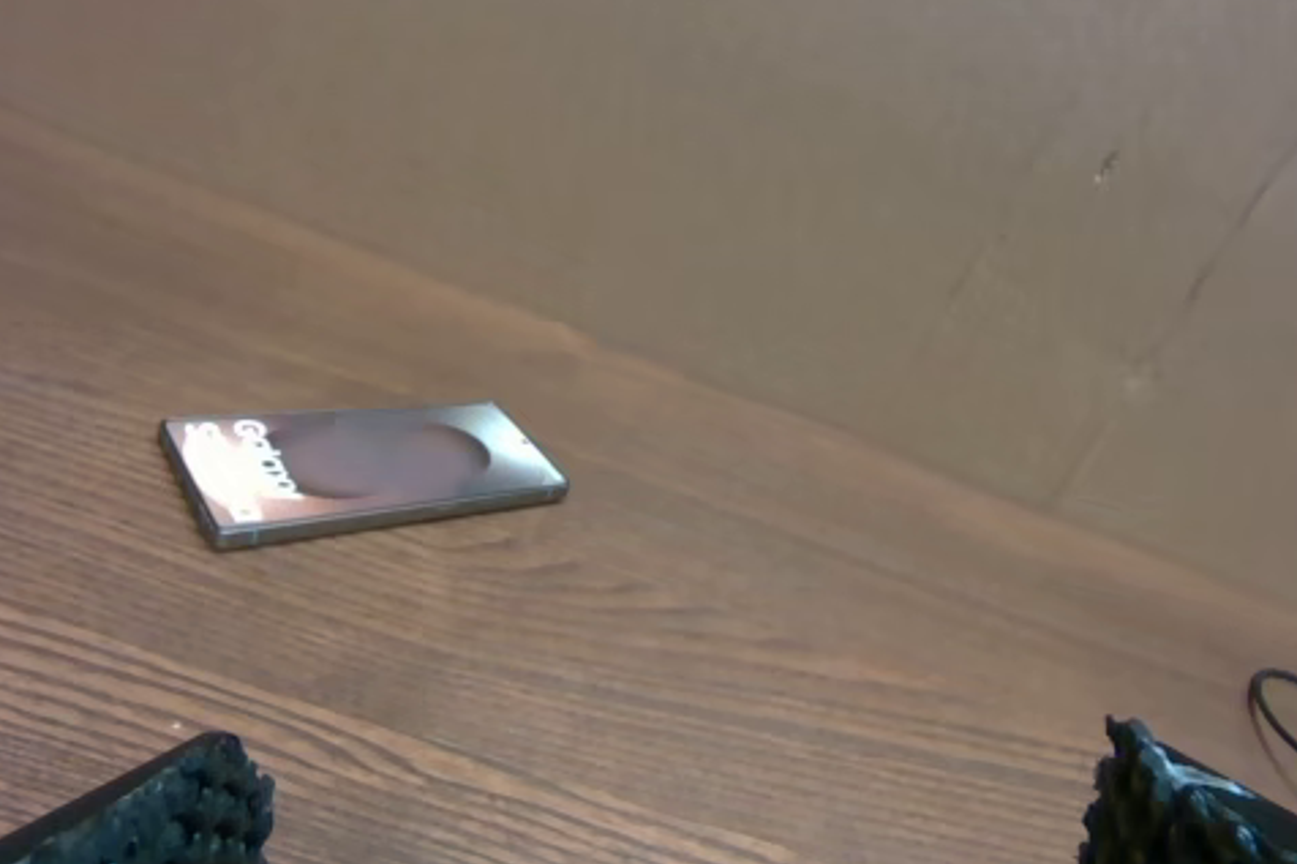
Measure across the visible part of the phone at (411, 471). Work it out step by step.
Real size ~ 16.2 cm
Edge pixels: (183, 484), (553, 463)
Size in the image = sqrt((553 - 183)**2 + (484 - 463)**2) = 371 px
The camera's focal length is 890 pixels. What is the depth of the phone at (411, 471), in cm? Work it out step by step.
Distance = focal length * real size / size in the image = 890 * 16.2 / 371 = 38.9 cm
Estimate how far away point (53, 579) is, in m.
0.289
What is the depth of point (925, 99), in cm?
54.2
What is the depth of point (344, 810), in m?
0.262
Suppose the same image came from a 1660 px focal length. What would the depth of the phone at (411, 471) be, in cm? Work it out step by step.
Distance = focal length * real size / size in the image = 1660 * 16.2 / 371 = 72.5 cm
